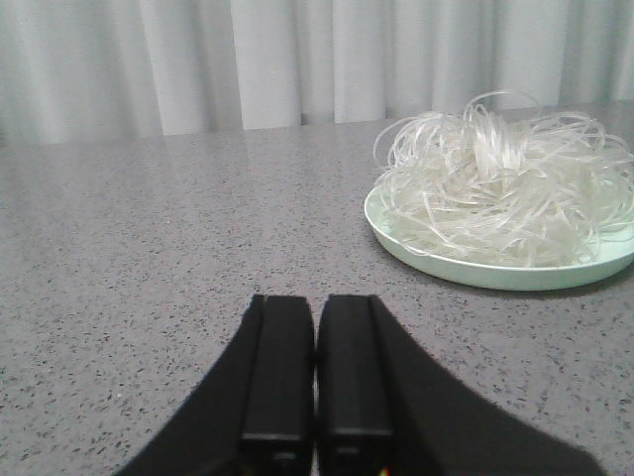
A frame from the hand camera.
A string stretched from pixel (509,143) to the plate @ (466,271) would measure 3 inches.
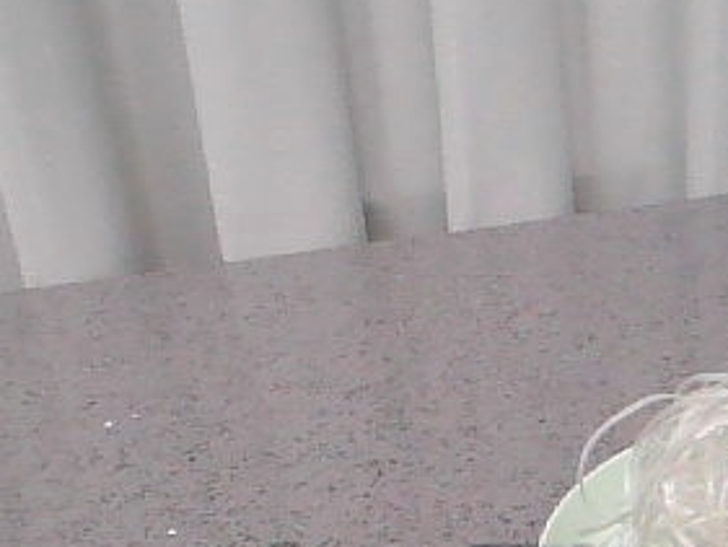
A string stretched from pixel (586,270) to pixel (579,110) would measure 5 inches.
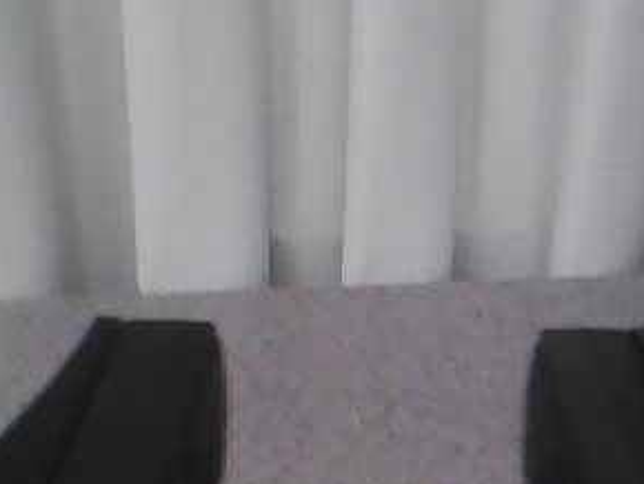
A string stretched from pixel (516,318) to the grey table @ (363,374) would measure 4 inches.
